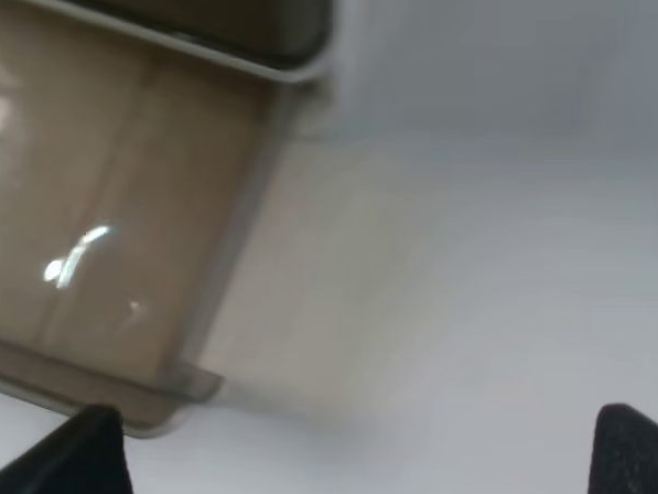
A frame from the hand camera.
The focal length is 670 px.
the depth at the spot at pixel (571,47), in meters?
0.383 meters

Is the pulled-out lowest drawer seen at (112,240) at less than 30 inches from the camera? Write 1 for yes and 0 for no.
1

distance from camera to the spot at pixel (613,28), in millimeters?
384 millimeters

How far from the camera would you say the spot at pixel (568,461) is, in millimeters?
369 millimeters

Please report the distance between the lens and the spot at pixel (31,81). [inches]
14.5 inches

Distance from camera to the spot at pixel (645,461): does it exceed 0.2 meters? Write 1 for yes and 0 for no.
0

